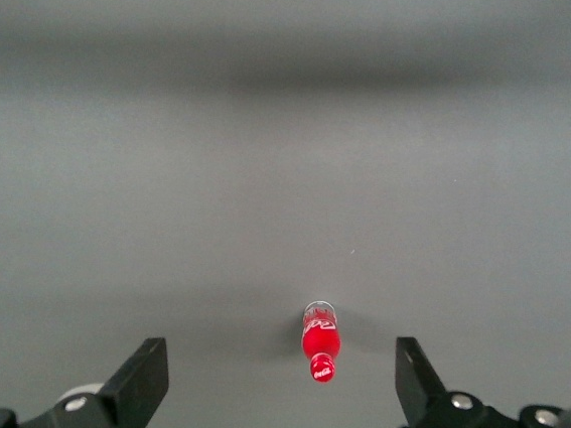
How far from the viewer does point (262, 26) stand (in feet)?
1.97

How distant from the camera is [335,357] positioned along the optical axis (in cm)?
54.0

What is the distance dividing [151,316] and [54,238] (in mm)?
195

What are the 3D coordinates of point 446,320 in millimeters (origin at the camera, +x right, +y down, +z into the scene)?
(258, 171, 634)

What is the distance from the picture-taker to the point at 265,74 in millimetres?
610

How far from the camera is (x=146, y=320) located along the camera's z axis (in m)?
0.66

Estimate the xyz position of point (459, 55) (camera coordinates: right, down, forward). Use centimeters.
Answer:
(26.3, -23.9, 59.2)

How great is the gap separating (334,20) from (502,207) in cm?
38.5

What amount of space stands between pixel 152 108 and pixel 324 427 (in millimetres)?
586

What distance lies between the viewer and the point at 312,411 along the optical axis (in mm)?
666

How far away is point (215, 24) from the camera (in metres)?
0.60

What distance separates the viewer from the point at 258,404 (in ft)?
2.20

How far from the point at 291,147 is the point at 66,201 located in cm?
36.0

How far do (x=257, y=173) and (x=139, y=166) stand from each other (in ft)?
0.60

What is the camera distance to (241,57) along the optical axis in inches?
23.99

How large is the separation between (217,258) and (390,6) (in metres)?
0.47

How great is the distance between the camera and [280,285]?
0.64m

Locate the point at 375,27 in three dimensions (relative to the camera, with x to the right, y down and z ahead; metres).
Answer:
(0.135, -0.281, 0.594)
